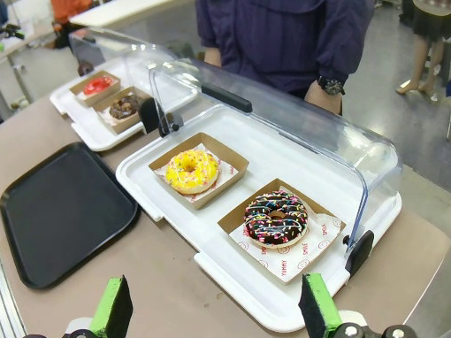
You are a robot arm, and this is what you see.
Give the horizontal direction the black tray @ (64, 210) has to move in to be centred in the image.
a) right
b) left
a) right
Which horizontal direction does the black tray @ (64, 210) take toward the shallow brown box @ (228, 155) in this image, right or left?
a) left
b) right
b) right
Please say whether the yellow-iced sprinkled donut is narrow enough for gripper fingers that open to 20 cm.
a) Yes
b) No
a) Yes
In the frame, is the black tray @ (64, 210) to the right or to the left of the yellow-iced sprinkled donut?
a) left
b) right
a) left
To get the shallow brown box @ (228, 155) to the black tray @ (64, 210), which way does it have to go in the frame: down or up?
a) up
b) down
b) down
